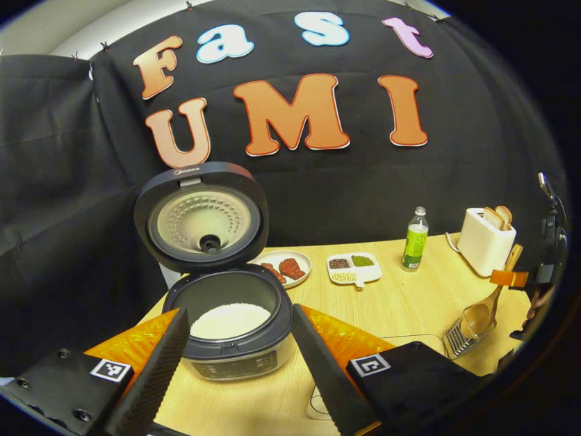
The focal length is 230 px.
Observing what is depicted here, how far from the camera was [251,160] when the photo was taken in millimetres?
757

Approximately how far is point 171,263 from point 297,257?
0.45 m

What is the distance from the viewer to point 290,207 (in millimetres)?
814

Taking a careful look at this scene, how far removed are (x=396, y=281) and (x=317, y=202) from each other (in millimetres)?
409

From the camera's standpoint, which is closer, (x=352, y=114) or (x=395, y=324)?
(x=395, y=324)

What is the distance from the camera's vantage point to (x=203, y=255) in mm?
416

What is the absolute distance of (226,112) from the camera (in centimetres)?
68.6

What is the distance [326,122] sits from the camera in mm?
663

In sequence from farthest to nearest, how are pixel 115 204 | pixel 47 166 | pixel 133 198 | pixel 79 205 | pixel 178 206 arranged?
pixel 133 198 > pixel 115 204 > pixel 79 205 > pixel 47 166 > pixel 178 206

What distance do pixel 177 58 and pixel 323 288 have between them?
1087mm

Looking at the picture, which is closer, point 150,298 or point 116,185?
point 116,185

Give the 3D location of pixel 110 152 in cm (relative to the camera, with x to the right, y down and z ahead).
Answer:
(-81.6, -36.2, 74.0)

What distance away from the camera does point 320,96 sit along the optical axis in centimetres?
62.2

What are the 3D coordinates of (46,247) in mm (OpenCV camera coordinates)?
(-772, 118, 382)

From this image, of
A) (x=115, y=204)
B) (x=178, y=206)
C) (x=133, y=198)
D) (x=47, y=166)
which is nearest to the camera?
(x=178, y=206)

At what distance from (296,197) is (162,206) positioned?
0.54 metres

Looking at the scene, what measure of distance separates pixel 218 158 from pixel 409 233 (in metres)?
0.71

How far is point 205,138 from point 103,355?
83.5 cm

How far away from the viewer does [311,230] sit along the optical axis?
0.84m

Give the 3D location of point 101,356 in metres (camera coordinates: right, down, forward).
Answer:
(-0.077, 0.073, 0.052)

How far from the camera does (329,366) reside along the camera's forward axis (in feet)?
0.25

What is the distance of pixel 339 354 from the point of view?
8.5cm

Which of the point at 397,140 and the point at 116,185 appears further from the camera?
the point at 116,185
